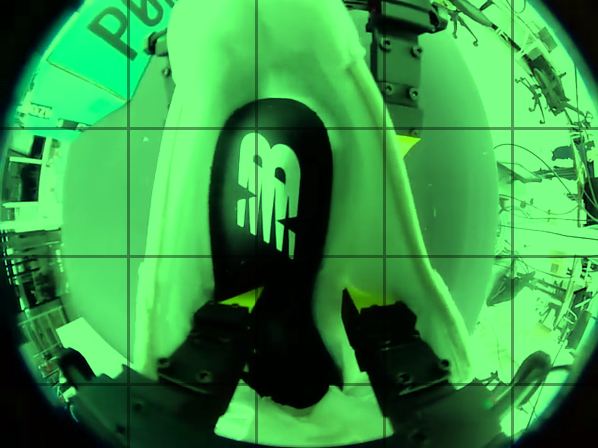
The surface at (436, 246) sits 12.7 cm from the camera.
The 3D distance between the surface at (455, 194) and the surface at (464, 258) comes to 5.7 cm.
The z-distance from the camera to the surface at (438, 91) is 12.0 cm.
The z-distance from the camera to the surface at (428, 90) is 12.0 cm.
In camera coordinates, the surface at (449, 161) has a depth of 12.3 cm.
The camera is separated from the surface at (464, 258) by 12.7 cm.
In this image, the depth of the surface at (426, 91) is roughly 12.1 cm.
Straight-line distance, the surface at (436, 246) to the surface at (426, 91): 13.4 cm.
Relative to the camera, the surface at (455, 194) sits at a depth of 12.5 cm.
